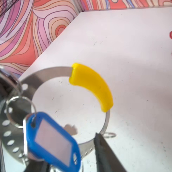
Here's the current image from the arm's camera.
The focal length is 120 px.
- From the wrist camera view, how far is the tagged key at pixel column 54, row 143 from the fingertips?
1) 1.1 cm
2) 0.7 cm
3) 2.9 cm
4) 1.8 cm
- 3) 2.9 cm
